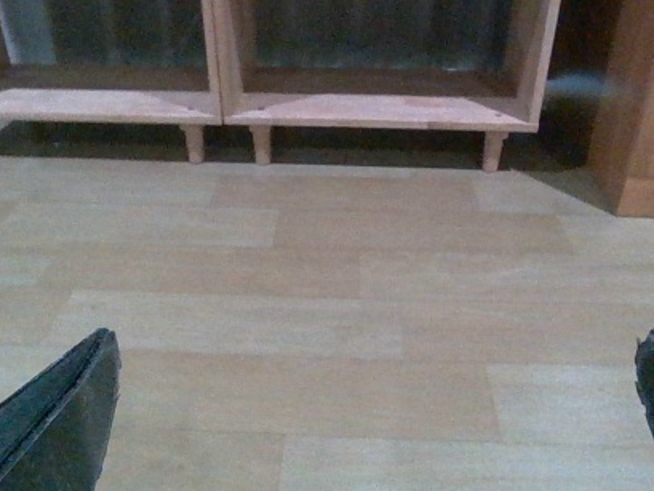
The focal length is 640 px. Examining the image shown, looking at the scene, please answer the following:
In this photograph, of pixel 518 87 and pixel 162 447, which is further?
pixel 518 87

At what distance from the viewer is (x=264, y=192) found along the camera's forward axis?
115.3 centimetres

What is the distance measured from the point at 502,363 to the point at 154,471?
439mm

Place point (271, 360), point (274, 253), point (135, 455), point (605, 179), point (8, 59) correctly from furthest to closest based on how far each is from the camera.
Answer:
point (8, 59) → point (605, 179) → point (274, 253) → point (271, 360) → point (135, 455)

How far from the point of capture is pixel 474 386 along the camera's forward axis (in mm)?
792

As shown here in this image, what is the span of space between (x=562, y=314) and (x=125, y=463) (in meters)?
0.60

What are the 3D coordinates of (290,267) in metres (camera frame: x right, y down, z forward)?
(-0.057, 0.033, 0.980)

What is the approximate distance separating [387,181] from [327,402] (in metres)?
0.52

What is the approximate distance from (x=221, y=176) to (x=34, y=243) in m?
0.35

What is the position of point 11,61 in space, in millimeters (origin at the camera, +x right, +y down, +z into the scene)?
(-776, -453, 1530)

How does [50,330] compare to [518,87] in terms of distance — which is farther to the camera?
[518,87]

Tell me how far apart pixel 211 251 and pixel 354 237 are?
9.04 inches

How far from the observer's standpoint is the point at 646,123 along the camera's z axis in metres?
1.03

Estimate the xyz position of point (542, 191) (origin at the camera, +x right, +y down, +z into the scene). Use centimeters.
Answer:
(39.2, -9.9, 115.4)

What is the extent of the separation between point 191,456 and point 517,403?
38.2 centimetres

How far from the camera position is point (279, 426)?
2.440 ft

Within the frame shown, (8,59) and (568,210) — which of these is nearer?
(568,210)

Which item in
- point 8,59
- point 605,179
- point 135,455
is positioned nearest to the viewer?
point 135,455

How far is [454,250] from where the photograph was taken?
1012 millimetres

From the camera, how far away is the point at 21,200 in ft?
3.71

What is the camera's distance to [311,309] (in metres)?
0.90

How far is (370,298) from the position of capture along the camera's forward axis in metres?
0.92

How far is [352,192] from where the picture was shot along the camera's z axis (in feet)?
3.78
